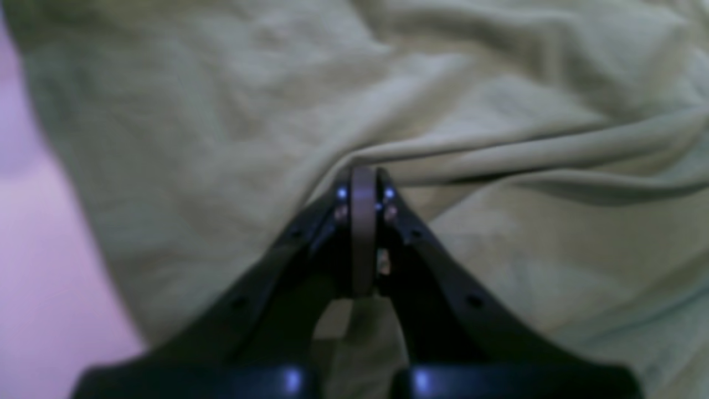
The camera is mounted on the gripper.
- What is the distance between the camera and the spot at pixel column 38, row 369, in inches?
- ~4.1 inches
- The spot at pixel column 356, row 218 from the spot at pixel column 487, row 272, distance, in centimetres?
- ~6.5 centimetres
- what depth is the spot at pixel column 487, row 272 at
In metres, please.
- ~0.124 metres
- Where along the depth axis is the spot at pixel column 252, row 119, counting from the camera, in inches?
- ~5.0 inches
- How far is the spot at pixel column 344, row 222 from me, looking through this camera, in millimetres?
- ~95 millimetres
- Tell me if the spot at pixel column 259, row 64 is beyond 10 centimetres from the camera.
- Yes
